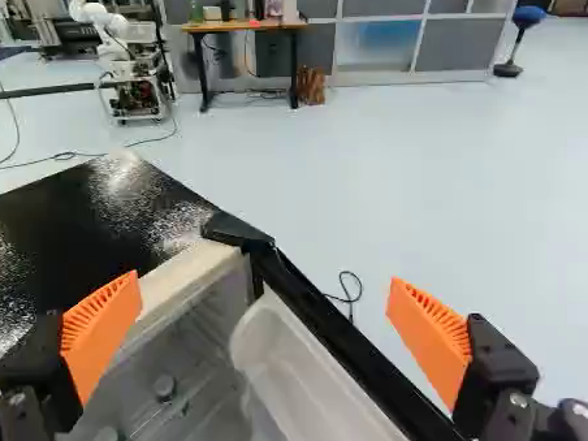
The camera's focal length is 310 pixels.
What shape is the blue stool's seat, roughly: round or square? Round
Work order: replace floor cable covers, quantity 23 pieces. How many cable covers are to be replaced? The work order lists 23 pieces.
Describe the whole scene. A gripper with two orange ribbed fingers is held above an open compartment with a pale bin inside, next to a glossy black surface. Beyond it is a wide, pale floor with a loose dark cable. In the background are a white robotic arm on a wheeled base, a desk with items on it, and a grey partition wall.
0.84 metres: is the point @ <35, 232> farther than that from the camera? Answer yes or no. No.
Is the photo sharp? No, it looks somewhat soft and blurry, especially in the background.
